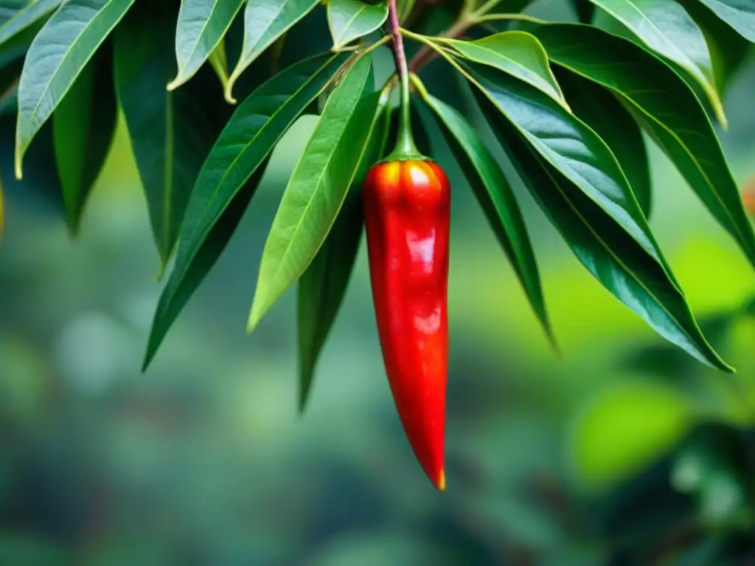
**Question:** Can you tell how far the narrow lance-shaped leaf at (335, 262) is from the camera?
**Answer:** The range from the camera to the narrow lance-shaped leaf at (335, 262) is 34.4 cm.

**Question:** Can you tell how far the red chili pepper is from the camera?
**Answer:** The range from the camera to the red chili pepper is 30.0 cm.

